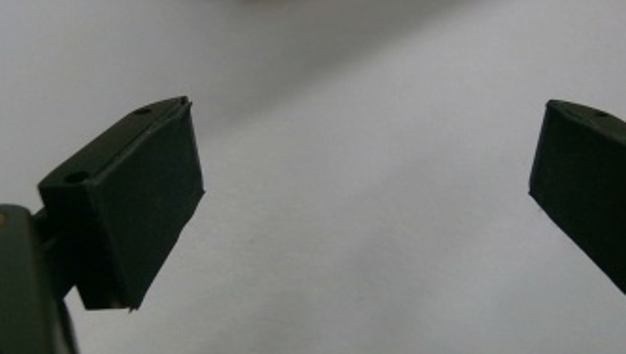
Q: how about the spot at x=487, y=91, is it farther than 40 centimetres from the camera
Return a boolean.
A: False
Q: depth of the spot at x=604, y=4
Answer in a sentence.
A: Looking through the camera, the spot at x=604, y=4 is about 21.6 centimetres away.
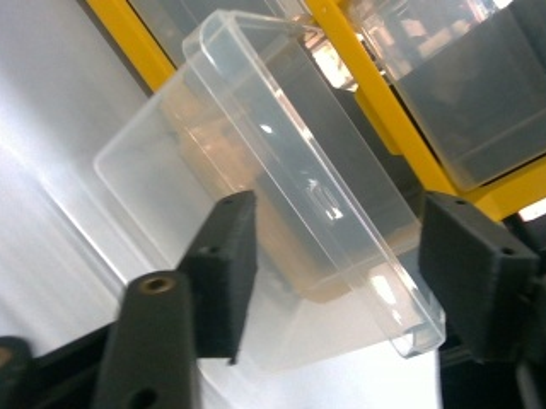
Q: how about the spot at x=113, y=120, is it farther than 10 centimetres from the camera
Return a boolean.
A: True
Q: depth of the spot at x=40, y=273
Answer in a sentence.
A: Looking through the camera, the spot at x=40, y=273 is about 13.8 centimetres away.
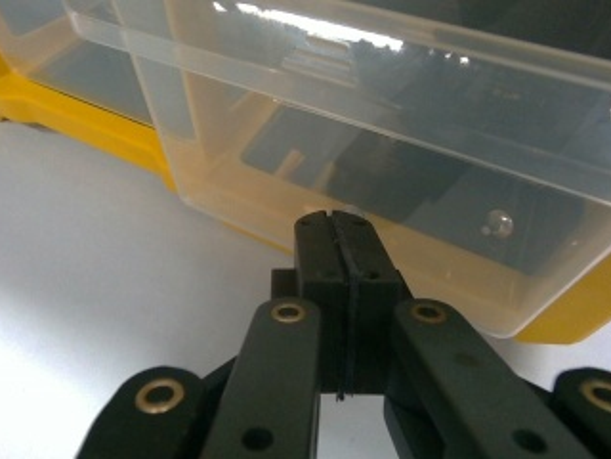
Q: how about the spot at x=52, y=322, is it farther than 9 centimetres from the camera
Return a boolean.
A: True
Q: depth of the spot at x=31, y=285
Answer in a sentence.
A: Looking through the camera, the spot at x=31, y=285 is about 15.5 centimetres away.
